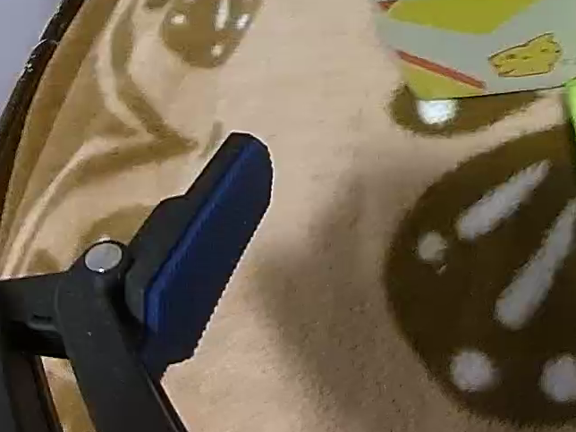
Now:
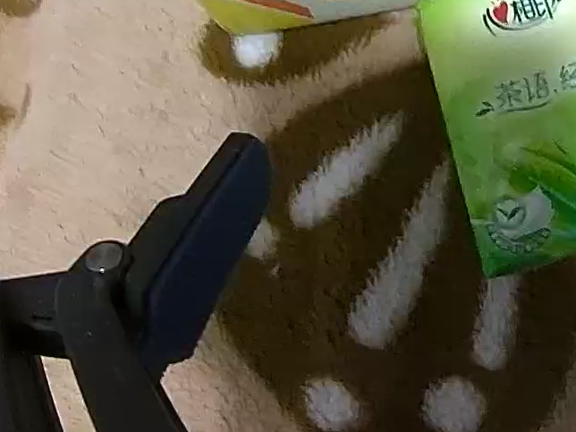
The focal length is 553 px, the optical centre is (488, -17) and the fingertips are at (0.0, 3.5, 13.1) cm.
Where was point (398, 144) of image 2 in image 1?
[544, 181]
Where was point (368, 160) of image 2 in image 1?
[522, 192]
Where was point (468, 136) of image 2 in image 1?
out of view
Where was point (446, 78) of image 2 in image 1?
out of view
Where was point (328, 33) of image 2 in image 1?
[495, 102]
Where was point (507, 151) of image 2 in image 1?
out of view
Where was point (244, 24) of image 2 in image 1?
[432, 91]
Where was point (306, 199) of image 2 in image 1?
[471, 219]
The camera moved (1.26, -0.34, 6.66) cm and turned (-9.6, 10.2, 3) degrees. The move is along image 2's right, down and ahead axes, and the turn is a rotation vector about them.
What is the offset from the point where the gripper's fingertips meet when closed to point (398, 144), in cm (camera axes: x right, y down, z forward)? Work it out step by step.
In image 1: (544, 181)
Lens distortion: too large to triangulate
Depth by eye ≈ 15.0 cm
Right of the camera ≈ -2.6 cm
Down from the camera ≈ 4.5 cm
Offset = (right, down, depth) - fingertips = (-2.6, 4.5, 15.0) - (0.0, 3.5, 13.1) = (-2.6, 1.0, 1.9) cm
Between the fingers? no
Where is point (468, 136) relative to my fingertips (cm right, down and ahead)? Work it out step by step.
In image 1: out of view, so can't triangulate
Depth by eye ≈ 12.8 cm
Right of the camera ≈ -0.5 cm
Down from the camera ≈ 3.7 cm
Offset = (right, down, depth) - fingertips = (-0.5, 3.7, 12.8) - (0.0, 3.5, 13.1) = (-0.5, 0.2, -0.3) cm
Between the fingers? yes
